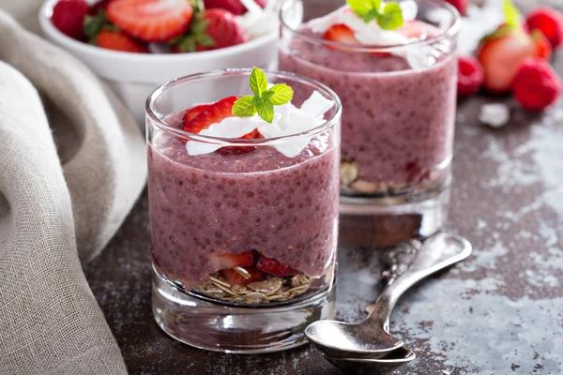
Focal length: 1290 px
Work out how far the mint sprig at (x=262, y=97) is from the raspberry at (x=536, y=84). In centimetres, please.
The straight-line distance between the mint sprig at (x=262, y=97) and the raspberry at (x=536, y=84) is 24.0 cm.
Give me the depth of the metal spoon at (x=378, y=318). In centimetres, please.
The depth of the metal spoon at (x=378, y=318) is 46.4 cm.
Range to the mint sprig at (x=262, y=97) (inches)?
Seen from the camera, the mint sprig at (x=262, y=97) lies at a depth of 17.2 in.
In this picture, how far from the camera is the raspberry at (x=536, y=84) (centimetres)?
From the lens, the raspberry at (x=536, y=84) is about 63.5 cm away.
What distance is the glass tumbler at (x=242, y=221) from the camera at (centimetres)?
The distance between the lens and the glass tumbler at (x=242, y=221) is 43.0 cm.
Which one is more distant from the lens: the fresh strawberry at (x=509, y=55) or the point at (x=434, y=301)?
Comparing how far the fresh strawberry at (x=509, y=55) and the point at (x=434, y=301) are from the camera, the farther is the fresh strawberry at (x=509, y=55).
